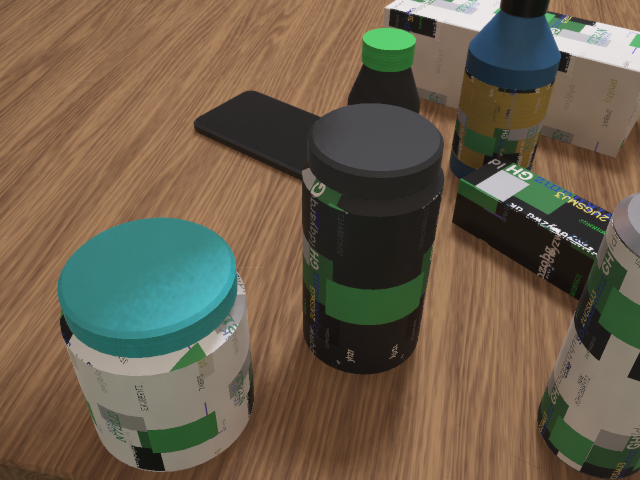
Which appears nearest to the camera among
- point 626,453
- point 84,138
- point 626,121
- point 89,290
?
point 89,290

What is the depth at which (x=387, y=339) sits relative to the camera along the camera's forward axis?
331 mm

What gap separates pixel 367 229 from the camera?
0.282 meters

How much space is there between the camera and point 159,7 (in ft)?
2.410

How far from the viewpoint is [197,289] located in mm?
265

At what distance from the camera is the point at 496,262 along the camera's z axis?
0.422m

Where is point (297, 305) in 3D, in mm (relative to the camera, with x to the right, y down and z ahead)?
(-13, 39, 391)

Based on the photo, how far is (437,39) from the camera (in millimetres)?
544

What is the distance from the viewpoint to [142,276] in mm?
270

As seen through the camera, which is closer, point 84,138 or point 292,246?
point 292,246

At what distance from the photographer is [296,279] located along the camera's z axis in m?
0.408

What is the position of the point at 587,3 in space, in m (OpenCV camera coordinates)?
(0.307, -0.272, 0.760)

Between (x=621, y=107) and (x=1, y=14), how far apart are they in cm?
62.7

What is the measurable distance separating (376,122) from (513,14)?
17.6cm

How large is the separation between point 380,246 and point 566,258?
0.513 feet

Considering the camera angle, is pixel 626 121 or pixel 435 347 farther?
pixel 626 121

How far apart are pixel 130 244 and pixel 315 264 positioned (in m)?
0.085

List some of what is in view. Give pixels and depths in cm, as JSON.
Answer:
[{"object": "bottle", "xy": [505, 88], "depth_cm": 43.0}]
